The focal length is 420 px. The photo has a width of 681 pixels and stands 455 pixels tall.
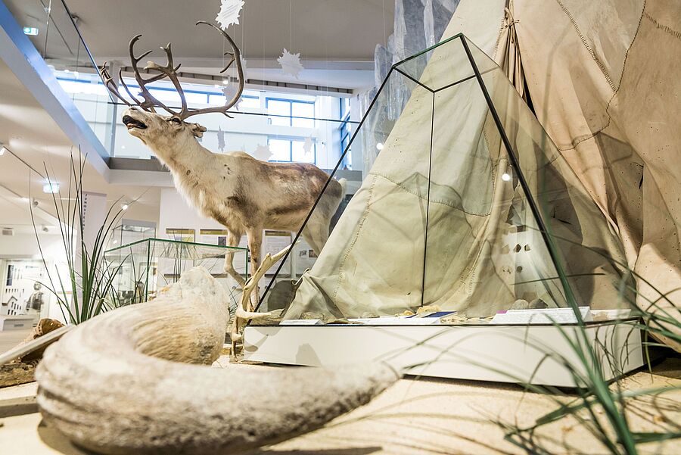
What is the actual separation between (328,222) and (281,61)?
303 cm

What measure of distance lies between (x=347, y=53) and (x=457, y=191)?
5812 millimetres

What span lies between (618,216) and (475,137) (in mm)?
725

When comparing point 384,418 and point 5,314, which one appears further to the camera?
point 5,314

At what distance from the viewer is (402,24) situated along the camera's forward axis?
189 inches

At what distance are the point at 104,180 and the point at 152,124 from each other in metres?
3.78

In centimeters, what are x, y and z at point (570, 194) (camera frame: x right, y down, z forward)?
(84, -12, 154)

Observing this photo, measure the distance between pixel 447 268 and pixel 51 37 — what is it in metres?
4.71

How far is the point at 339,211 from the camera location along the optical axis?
1988 mm

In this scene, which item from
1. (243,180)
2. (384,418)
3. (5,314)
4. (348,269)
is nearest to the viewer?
(384,418)

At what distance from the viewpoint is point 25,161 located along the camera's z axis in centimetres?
522

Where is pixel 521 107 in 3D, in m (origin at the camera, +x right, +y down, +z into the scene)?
(0.69, -0.45, 1.60)

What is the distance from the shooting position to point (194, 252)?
2369mm

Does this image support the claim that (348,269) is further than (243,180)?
No

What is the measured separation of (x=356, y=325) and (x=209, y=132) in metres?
5.59

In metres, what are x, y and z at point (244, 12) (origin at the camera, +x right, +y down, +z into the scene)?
(-1.33, -2.98, 5.84)

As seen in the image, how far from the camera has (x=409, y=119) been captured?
6.41 feet

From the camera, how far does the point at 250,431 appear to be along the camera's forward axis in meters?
0.52

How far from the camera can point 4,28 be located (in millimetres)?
3238

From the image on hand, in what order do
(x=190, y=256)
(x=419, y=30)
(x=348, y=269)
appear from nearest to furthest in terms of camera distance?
(x=348, y=269) → (x=190, y=256) → (x=419, y=30)

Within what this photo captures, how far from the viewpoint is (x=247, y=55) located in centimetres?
684

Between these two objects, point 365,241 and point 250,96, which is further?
point 250,96

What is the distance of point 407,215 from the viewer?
6.48 feet
